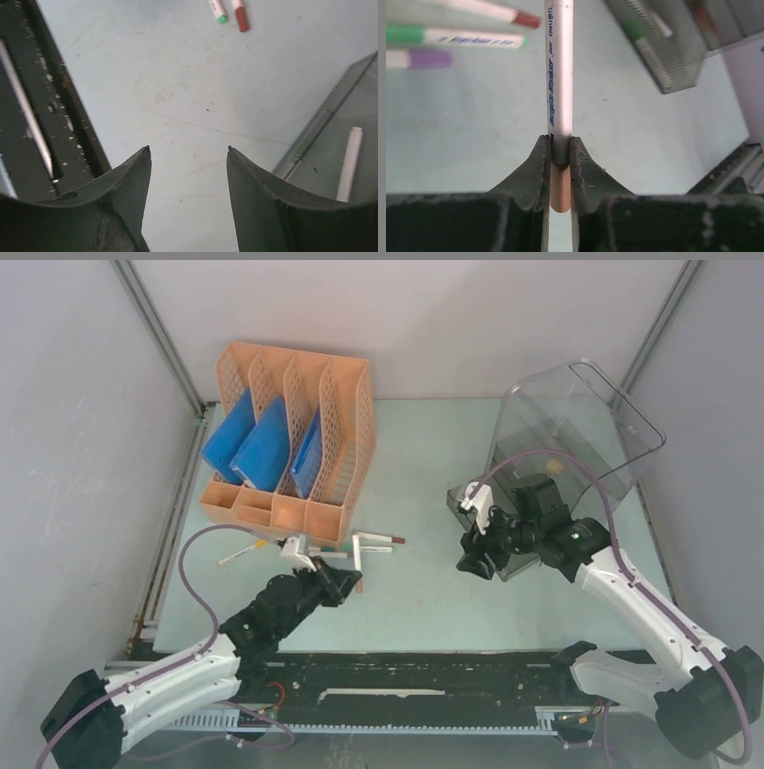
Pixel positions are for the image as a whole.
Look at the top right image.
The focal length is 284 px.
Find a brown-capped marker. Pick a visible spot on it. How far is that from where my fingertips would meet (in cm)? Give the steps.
Where the fingertips would meet: at (563, 142), depth: about 14.9 cm
Brown-capped marker: at (559, 61), depth: about 12.6 cm
Forward = object depth - fingertip depth = 12.6 - 14.9 = -2.3 cm
Right of the fingertips: about -0.2 cm
Down from the fingertips: about -3.9 cm
Straight-line distance = sqrt(forward^2 + right^2 + down^2) = sqrt((-2.3)^2 + (-0.2)^2 + (-3.9)^2) = 4.5 cm
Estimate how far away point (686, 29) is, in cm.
46.3
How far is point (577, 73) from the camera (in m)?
0.317
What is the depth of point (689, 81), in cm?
39.8
